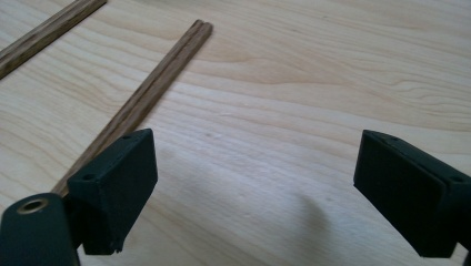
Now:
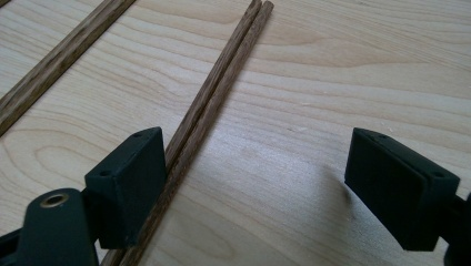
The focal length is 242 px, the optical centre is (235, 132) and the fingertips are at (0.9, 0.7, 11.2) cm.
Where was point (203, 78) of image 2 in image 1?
[138, 85]
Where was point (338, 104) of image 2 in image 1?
[255, 116]
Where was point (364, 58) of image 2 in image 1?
[287, 77]
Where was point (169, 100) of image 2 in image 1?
[104, 104]
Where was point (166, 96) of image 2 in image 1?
[102, 101]
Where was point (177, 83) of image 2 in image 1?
[114, 89]
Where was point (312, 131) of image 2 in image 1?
[227, 137]
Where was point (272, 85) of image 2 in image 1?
[200, 96]
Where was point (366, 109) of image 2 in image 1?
[279, 121]
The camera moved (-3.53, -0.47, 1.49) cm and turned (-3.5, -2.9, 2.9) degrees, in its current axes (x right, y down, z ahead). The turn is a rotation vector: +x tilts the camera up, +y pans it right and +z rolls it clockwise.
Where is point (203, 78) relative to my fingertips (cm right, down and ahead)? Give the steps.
In image 1: (138, 85)
Lens distortion: small
Without the rotation = (138, 85) rotated by (3.5, 2.9, -2.9) degrees = (148, 75)
Shift in x = 148 - 203 = -55 px
Pixels from centre = 148 - 235 = -87 px
Depth = (focal length * move right - pixels from centre * move ahead) / shift = (242 * (-3.53) - (-87) * 1.49) / (-55) = (-854.26 - (-129.63)) / (-55) = -724.63 / (-55) = 13.2 cm
Right of the camera = (x - centre x) * depth / focal length = (203 - 235) * 13.2 / 242 = -1.7 cm
Down from the camera = (y - centre y) * depth / focal length = (78 - 132) * 13.2 / 242 = -2.9 cm
From the fingertips = (right, down, depth) - fingertips = (-1.7, -2.9, 13.2) - (0.9, 0.7, 11.2) = (-2.6, -3.6, 2.0) cm
Between the fingers? no
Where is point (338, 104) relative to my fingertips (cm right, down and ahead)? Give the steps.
In image 1: (255, 116)
Lens distortion: small
Without the rotation = (255, 116) rotated by (3.5, 2.9, -2.9) degrees = (266, 100)
Shift in x = 266 - 338 = -72 px
Pixels from centre = 266 - 235 = 31 px
Depth = (focal length * move right - pixels from centre * move ahead) / shift = (242 * (-3.53) - 31 * 1.49) / (-72) = (-854.26 - 46.19) / (-72) = -900.45 / (-72) = 12.5 cm
Right of the camera = (x - centre x) * depth / focal length = (338 - 235) * 12.5 / 242 = 5.3 cm
Down from the camera = (y - centre y) * depth / focal length = (104 - 132) * 12.5 / 242 = -1.4 cm
From the fingertips = (right, down, depth) - fingertips = (5.3, -1.4, 12.5) - (0.9, 0.7, 11.2) = (4.4, -2.1, 1.3) cm
Between the fingers? no
